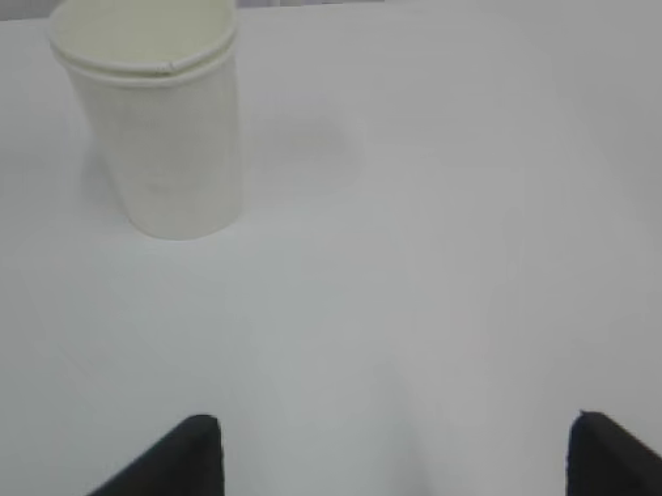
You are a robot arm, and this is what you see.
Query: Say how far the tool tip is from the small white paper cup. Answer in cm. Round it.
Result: Distance from the claw tips to the small white paper cup is estimated at 17 cm.
